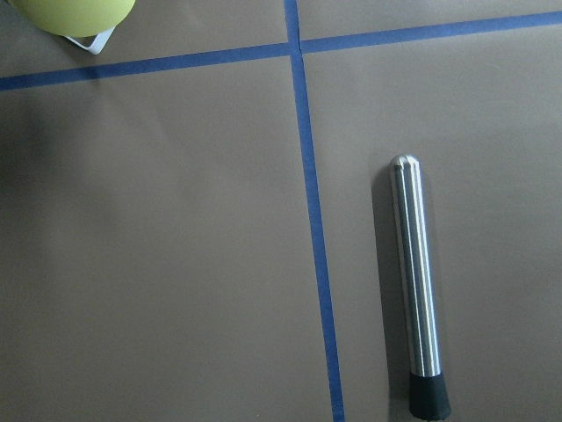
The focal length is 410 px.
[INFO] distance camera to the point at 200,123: 32cm.
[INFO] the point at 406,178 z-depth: 31cm.
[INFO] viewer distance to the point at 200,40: 32cm.
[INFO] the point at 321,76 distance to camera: 32cm.
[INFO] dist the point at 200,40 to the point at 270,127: 8cm.
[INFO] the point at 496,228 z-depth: 33cm.
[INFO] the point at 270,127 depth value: 32cm.
